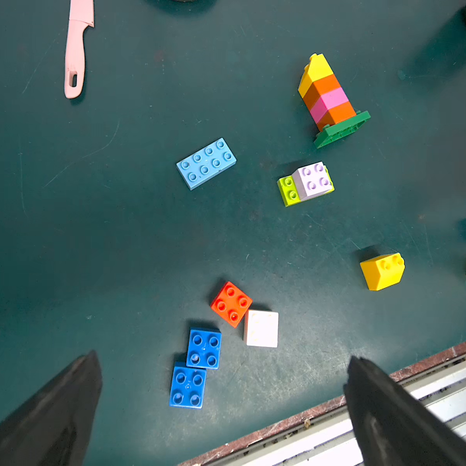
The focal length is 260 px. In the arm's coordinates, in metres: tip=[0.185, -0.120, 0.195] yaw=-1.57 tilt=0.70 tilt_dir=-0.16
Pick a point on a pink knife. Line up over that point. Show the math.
Pink knife: at (73, 60)
Spot straight below the gripper: (201, 320)
Gap right in the picture ≈ -0.155 m
Gap up in the picture ≈ 0.277 m
Picture right, in the arm's axes = (cos(yaw), sin(yaw)) = (cos(-1.57), sin(-1.57)) = (0.001, -1.000)
Picture up, in the arm's axes = (-sin(yaw), cos(yaw)) = (1.000, 0.001)
Move = gap right × picture right + gap up × picture up = -0.155 × (0.001, -1.000) + 0.277 × (1.000, 0.001) = (0.277, 0.155) m
Goal = tip + move = (0.185, -0.120) + (0.277, 0.155) = (0.462, 0.035) m
Distance to move = √(0.277² + 0.155²) = 0.317 m
Already lined up (within 0.02 m)? 0.317 ≥ 0.02, so no
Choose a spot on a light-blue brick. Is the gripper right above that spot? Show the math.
Light-blue brick: at (213, 159)
Spot straight below the gripper: (201, 320)
Gap right in the picture ≈ 0.011 m
Gap up in the picture ≈ 0.166 m
Picture right, in the arm's axes = (cos(yaw), sin(yaw)) = (cos(-1.57), sin(-1.57)) = (0.001, -1.000)
Picture up, in the arm's axes = (-sin(yaw), cos(yaw)) = (1.000, 0.001)
Move = gap right × picture right + gap up × picture up = 0.011 × (0.001, -1.000) + 0.166 × (1.000, 0.001) = (0.166, -0.011) m
Goal = tip + move = (0.185, -0.120) + (0.166, -0.011) = (0.351, -0.131) m
Distance to move = √(0.166² + (-0.011)²) = 0.166 m
Lined up (within 0.02 m)? 0.166 ≥ 0.02, so no
